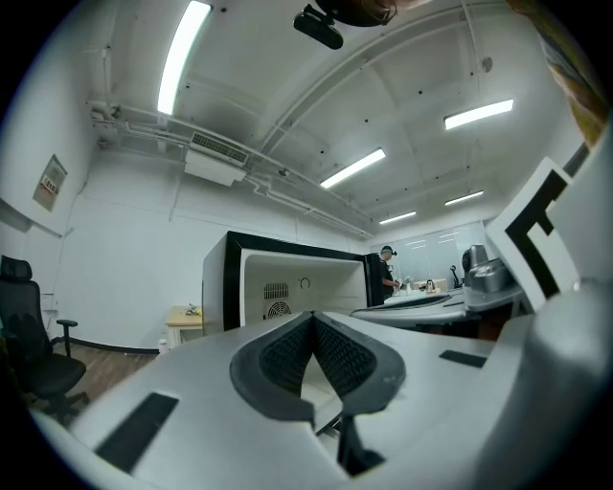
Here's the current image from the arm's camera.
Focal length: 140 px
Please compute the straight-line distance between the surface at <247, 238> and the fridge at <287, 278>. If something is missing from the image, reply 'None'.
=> Close to 0.30 metres.
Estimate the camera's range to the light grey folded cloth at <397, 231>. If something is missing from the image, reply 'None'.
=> None
